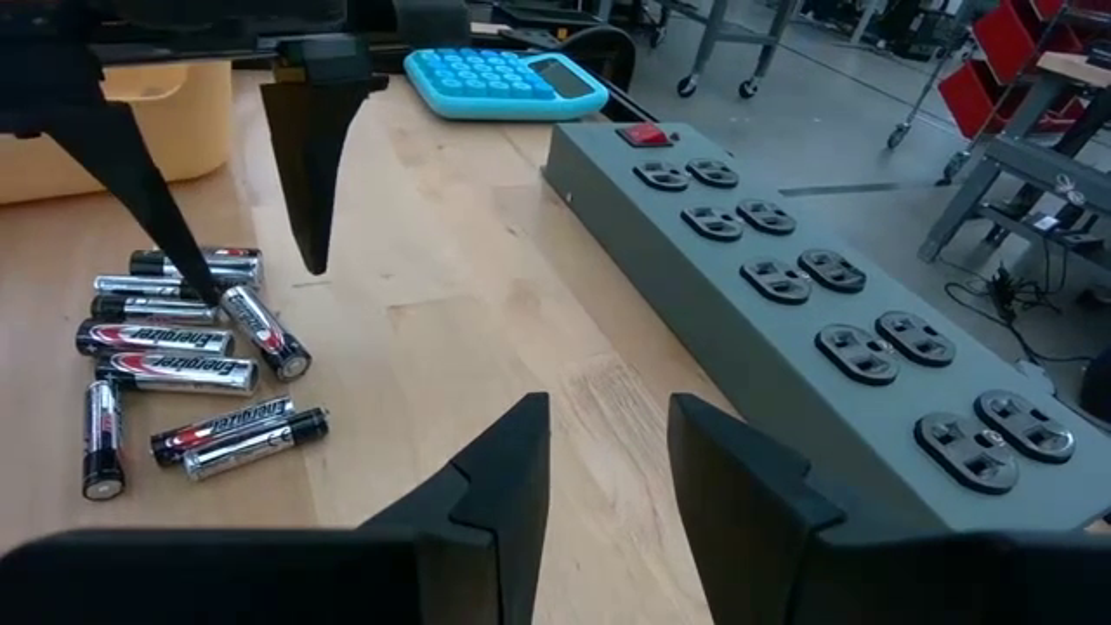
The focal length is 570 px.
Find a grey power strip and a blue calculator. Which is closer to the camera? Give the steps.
Grey power strip: at (981, 459), depth ≈ 19.1 cm
Blue calculator: at (476, 84), depth ≈ 42.6 cm
Comparison: 19.1 < 42.6
Closer: grey power strip
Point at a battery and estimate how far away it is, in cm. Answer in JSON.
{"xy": [275, 434], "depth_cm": 18.9}
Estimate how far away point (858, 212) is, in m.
2.408
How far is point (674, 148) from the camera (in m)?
0.360
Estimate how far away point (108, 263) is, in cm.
24.4
